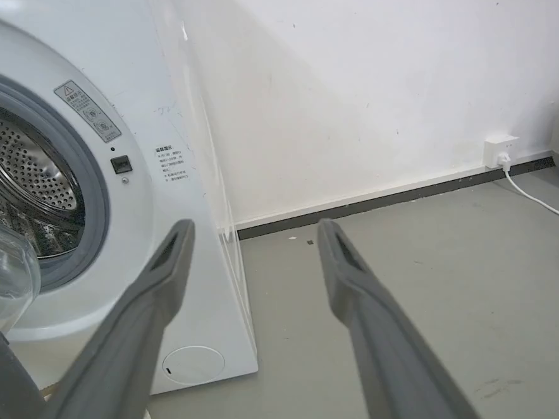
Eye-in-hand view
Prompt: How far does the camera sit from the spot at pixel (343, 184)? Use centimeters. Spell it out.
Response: One hundred four centimetres.

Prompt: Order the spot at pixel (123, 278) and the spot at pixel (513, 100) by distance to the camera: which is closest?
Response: The spot at pixel (123, 278).

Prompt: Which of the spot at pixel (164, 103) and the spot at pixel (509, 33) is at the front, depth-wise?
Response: The spot at pixel (164, 103).

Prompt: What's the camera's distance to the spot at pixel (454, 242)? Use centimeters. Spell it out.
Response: Ninety centimetres.

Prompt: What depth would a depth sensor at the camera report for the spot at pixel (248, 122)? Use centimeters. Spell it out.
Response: Ninety centimetres.

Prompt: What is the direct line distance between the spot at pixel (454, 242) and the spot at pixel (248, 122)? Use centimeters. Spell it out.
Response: Sixty-seven centimetres.

